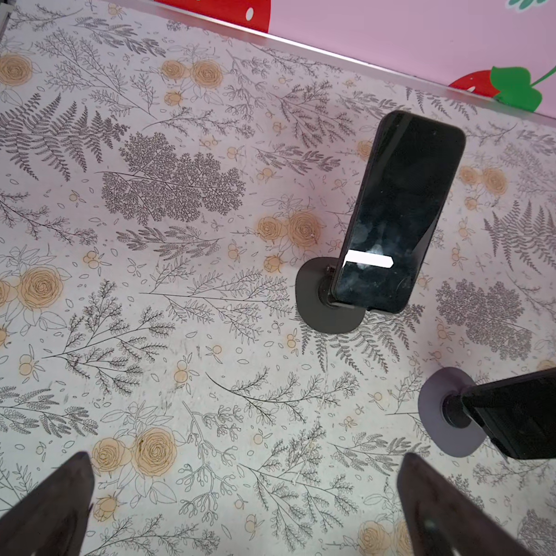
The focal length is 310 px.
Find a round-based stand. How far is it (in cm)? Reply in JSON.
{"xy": [332, 319], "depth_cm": 33.1}
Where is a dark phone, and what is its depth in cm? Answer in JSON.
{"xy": [419, 147], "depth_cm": 23.6}
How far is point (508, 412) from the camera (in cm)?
25.4
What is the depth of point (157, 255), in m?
0.318
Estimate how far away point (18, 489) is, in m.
0.256
